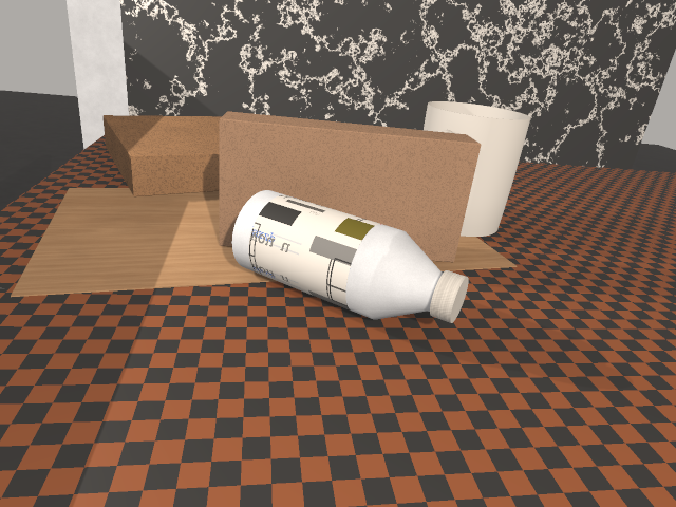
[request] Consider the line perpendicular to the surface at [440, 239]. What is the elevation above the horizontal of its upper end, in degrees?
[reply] 0
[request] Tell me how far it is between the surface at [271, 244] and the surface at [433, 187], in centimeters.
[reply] 15
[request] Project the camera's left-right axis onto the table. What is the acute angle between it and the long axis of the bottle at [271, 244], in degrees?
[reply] 31
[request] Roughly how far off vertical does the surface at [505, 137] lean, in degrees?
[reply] 0
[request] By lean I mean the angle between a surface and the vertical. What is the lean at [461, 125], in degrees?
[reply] 0
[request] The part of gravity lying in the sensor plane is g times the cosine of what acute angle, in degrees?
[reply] 25
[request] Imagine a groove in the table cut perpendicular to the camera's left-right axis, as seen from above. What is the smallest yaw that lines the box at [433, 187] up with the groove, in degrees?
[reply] 84
